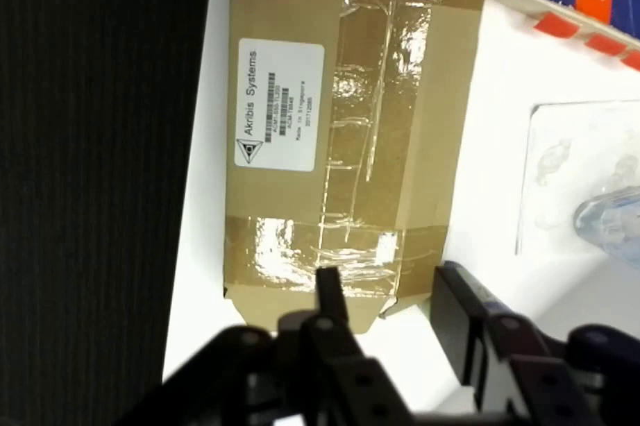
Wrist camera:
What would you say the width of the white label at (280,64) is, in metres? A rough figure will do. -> 0.05
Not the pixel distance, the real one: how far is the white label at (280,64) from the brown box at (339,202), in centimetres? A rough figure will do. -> 10
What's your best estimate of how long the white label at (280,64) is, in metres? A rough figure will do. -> 0.08
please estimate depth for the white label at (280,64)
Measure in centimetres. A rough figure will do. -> 30
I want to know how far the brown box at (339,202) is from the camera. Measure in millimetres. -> 346
